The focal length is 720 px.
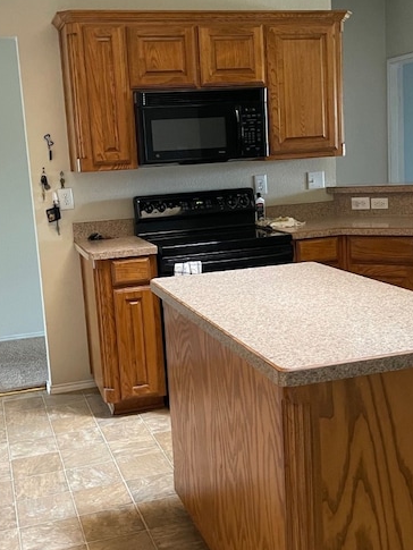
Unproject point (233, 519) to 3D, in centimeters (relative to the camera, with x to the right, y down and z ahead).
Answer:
(7, 68, 201)

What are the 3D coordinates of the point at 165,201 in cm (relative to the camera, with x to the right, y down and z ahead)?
(-23, -41, 396)

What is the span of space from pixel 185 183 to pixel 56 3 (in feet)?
3.80

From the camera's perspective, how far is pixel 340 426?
1.56m

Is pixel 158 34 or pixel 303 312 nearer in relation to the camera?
pixel 303 312

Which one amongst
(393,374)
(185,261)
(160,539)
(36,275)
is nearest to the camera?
(393,374)

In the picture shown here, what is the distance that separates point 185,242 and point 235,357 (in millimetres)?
1938

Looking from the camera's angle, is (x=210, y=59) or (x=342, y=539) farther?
(x=210, y=59)

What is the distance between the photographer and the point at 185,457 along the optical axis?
2.48m

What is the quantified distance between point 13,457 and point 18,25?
84.4 inches

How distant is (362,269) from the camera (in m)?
3.85

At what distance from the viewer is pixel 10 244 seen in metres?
5.14

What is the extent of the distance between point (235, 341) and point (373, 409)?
34 centimetres

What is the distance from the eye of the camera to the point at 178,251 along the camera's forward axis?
3552mm

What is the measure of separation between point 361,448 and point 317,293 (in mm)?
669

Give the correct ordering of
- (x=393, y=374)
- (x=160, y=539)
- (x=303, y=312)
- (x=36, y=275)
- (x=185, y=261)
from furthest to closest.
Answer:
(x=36, y=275) > (x=185, y=261) > (x=160, y=539) > (x=303, y=312) > (x=393, y=374)

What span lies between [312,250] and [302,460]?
2350 mm

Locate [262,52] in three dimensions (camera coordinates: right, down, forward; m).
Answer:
(0.30, -1.18, 3.78)

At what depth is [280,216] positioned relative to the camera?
4.26m

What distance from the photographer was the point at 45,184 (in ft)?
12.6

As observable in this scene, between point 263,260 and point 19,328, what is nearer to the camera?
point 263,260

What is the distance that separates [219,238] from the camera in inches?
151

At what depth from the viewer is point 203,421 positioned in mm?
2200
